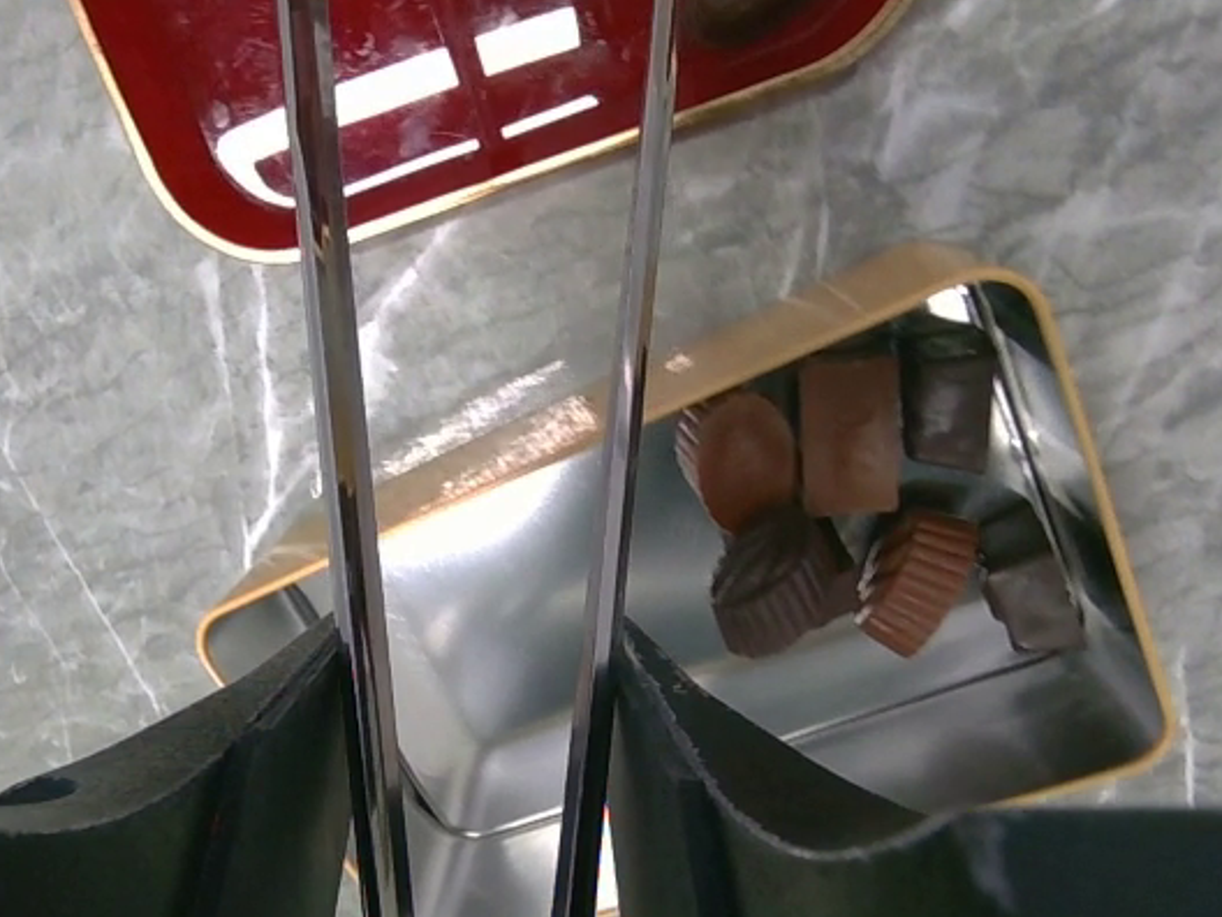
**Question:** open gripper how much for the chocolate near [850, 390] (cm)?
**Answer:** 2.1 centimetres

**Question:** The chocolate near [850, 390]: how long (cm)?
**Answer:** 3.6 centimetres

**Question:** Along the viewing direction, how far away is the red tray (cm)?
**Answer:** 19.7 centimetres

